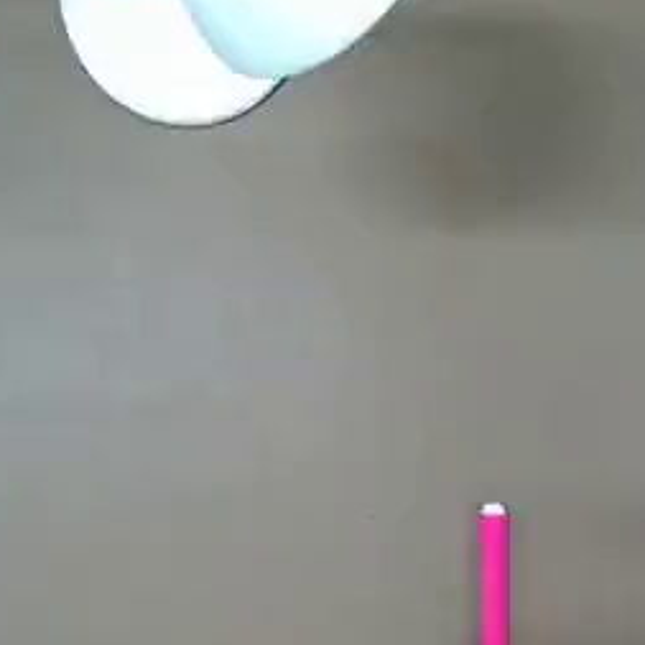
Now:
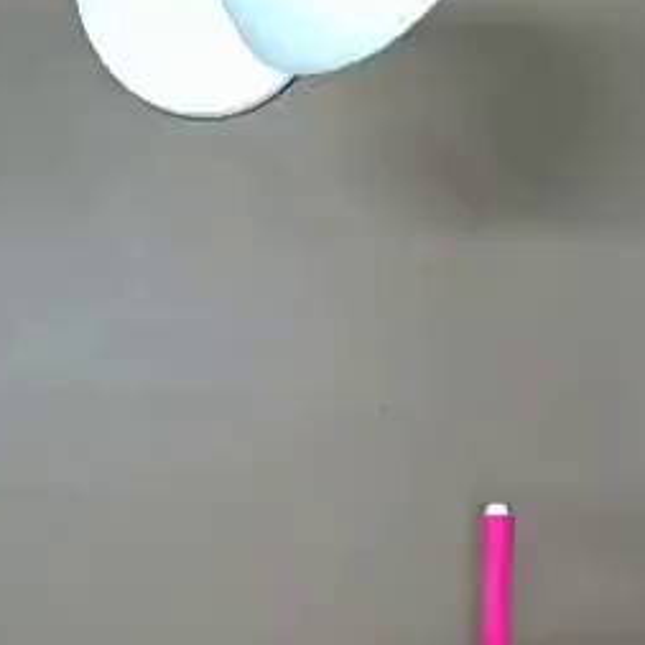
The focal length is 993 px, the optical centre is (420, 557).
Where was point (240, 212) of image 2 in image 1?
[230, 220]
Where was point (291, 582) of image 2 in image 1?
[289, 587]
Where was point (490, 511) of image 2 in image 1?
[486, 510]
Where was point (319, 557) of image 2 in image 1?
[316, 561]
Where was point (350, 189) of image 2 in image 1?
[338, 194]
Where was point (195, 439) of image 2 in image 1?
[189, 447]
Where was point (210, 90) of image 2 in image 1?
[192, 100]
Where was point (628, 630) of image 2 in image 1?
[628, 630]
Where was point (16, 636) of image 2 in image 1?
out of view
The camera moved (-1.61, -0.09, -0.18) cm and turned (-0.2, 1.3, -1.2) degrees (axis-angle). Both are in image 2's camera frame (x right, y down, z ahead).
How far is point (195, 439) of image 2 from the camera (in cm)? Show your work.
Match in image 1: (189, 447)
Lens distortion: small
Without the rotation = (189, 447) rotated by (0.2, -1.3, 1.2) degrees = (167, 438)
Shift in x = 167 - 195 = -28 px
Pixels from centre = 167 - 420 = -253 px
Depth = (focal length * move right - pixels from centre * move ahead) / shift = (993 * (-1.61) - (-253) * (-0.18)) / (-28) = (-1598.73 - 45.54) / (-28) = -1644.27 / (-28) = 58.7 cm
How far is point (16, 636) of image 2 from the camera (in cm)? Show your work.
Match in image 1: out of view, so can't triangulate
Depth by eye ~ 60.9 cm
